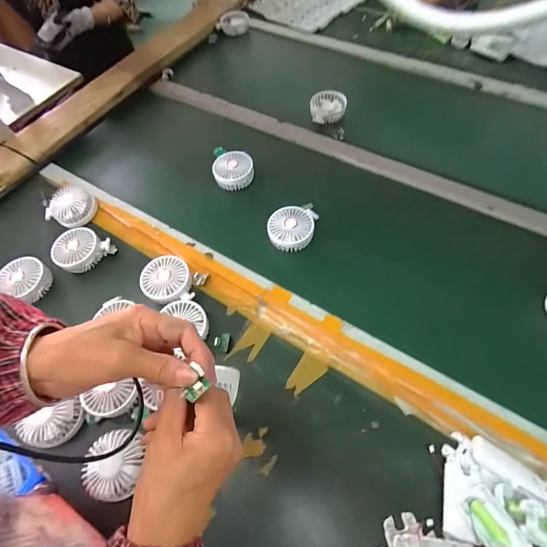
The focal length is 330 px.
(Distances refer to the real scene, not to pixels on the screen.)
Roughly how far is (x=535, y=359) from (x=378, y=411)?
0.891 ft

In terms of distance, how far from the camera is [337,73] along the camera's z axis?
48.52 inches

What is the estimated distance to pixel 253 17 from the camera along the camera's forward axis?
94.8cm

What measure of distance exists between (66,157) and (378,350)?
0.910m

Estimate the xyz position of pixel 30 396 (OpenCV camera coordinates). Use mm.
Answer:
(-178, 90, 240)

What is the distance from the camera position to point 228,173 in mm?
716

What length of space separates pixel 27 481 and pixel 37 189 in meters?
0.614

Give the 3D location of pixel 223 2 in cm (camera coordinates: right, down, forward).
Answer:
(-16.0, -86.2, 104.4)

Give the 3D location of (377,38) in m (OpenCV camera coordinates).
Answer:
(0.286, -0.644, 0.901)

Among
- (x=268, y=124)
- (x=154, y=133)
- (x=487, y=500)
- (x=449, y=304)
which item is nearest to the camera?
(x=487, y=500)

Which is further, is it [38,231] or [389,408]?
[38,231]

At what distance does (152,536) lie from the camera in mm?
208

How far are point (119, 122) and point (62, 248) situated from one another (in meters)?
0.594

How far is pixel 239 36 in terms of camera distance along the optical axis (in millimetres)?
1029

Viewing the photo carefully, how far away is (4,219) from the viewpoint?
0.801 meters

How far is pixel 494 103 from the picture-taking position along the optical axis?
2.550 feet

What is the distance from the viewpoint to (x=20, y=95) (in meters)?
0.890

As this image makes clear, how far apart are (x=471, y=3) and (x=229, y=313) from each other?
996 mm

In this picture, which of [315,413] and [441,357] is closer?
[315,413]

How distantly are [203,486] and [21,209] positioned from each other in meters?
0.842

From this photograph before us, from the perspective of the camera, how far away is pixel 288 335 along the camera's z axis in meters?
0.568

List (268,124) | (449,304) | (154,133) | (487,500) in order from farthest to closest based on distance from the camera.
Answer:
(154,133) → (268,124) → (449,304) → (487,500)

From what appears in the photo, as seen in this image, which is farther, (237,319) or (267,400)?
(237,319)
